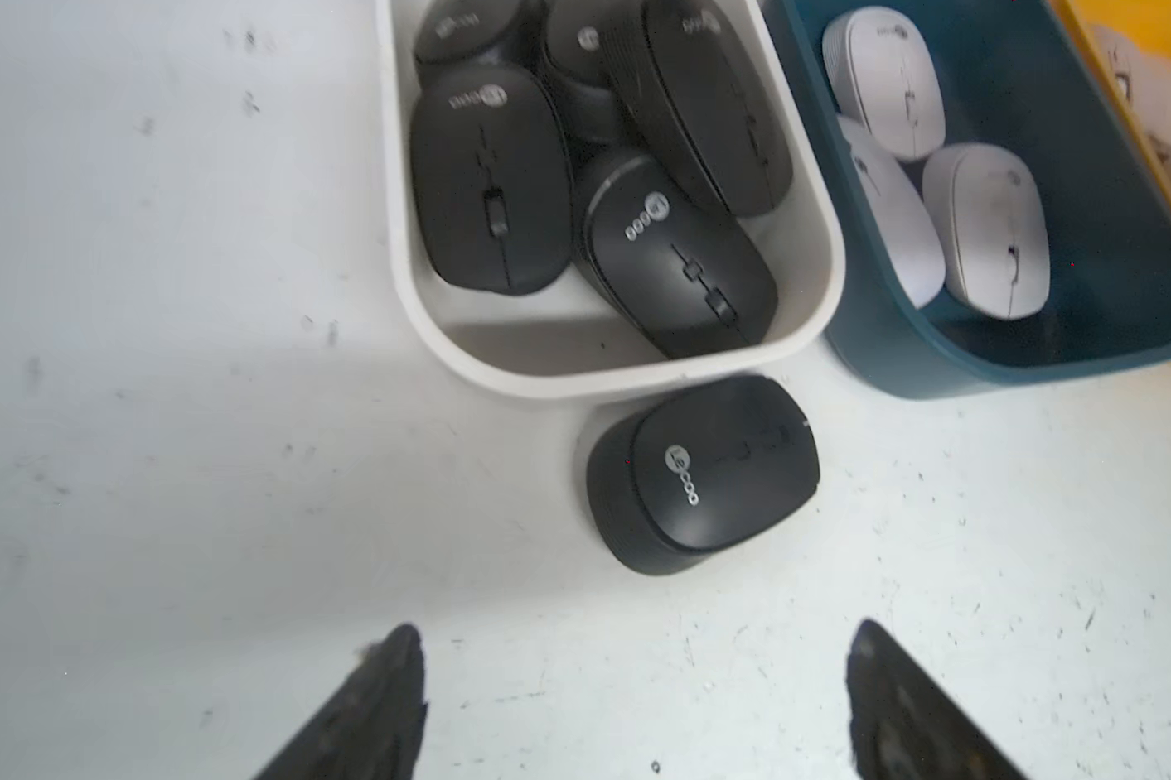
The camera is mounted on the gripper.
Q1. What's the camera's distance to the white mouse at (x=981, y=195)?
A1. 0.289 m

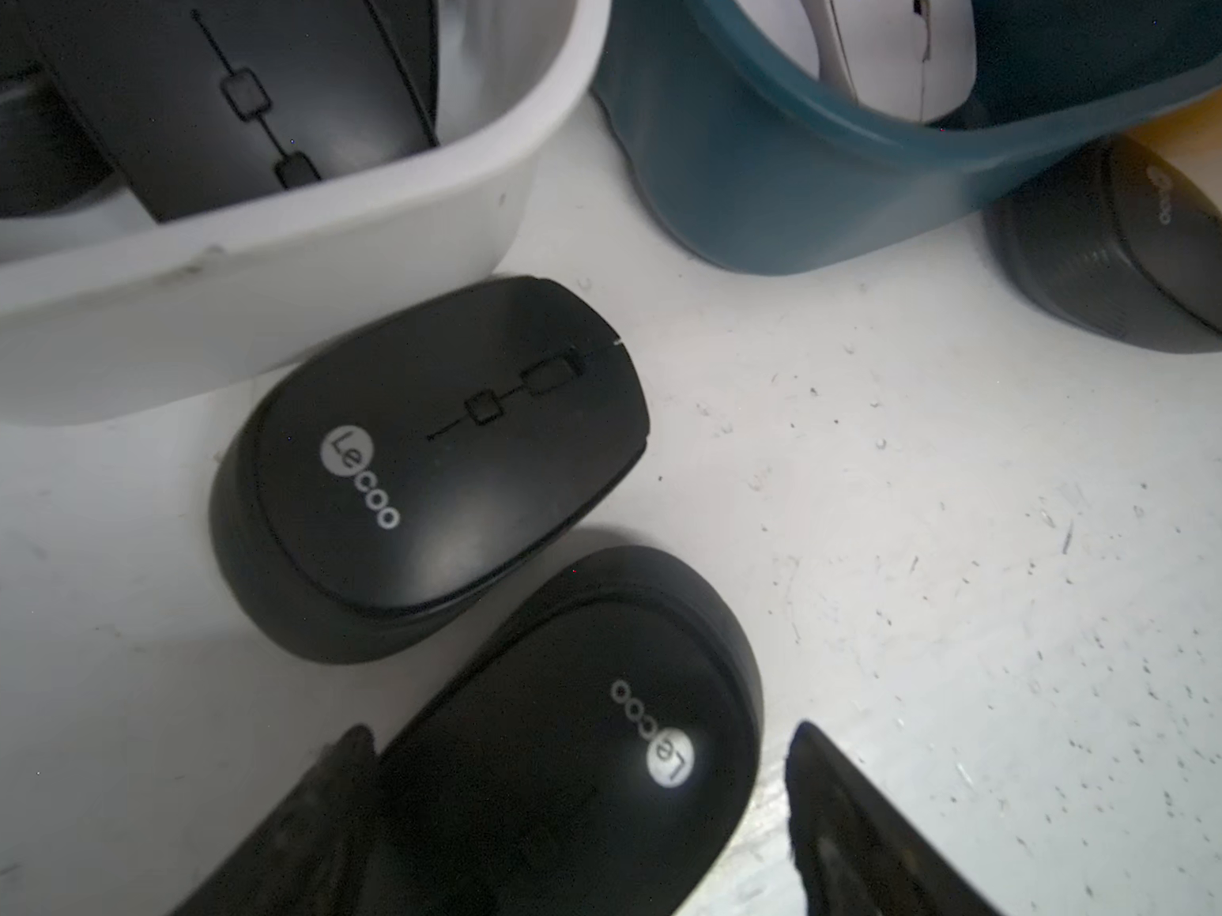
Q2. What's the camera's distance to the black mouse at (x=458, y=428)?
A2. 0.105 m

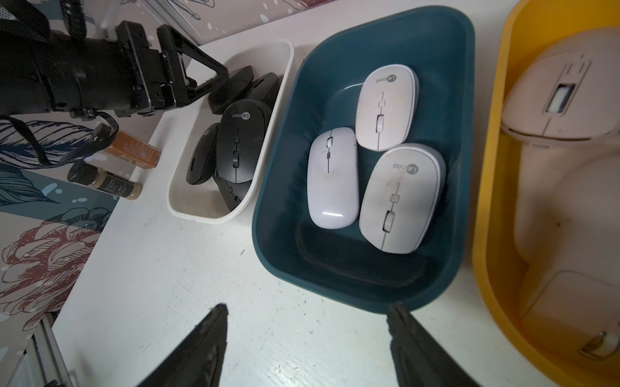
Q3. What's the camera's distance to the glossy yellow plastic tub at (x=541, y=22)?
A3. 0.165 m

